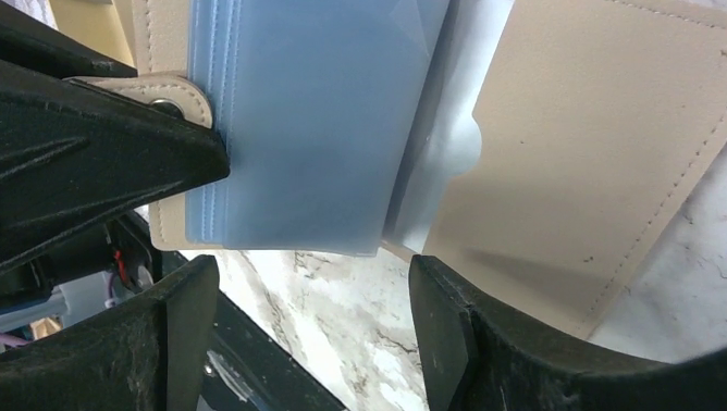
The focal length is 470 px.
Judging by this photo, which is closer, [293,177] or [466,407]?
[466,407]

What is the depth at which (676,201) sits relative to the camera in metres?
0.122

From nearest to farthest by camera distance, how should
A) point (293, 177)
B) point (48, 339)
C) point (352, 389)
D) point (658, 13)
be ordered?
point (48, 339) < point (658, 13) < point (293, 177) < point (352, 389)

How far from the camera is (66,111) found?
4.17 inches

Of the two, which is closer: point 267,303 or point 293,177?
point 293,177

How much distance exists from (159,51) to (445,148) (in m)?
0.091

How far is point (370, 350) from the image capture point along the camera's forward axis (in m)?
0.227

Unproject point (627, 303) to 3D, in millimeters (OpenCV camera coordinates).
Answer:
(77, 29, 141)

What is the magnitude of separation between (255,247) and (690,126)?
0.408 ft

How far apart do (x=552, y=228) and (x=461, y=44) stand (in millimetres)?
63

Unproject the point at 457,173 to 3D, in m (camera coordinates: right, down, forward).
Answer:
(0.030, -0.010, 0.156)

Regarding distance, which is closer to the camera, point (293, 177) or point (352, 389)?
point (293, 177)

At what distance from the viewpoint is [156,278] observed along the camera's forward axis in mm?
395

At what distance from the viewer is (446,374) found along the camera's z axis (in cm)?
10.8

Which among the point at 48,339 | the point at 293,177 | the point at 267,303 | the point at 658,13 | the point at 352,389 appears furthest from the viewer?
the point at 267,303

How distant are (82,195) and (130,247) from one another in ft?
1.079

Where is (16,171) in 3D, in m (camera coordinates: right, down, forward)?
(-0.087, -0.009, 0.113)

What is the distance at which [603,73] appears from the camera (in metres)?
0.123

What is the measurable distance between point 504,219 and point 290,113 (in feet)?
0.245

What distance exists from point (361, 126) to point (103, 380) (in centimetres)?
9.0

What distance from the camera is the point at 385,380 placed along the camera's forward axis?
22.5 centimetres

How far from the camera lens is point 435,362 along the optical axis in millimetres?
118

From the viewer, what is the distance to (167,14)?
0.111 m
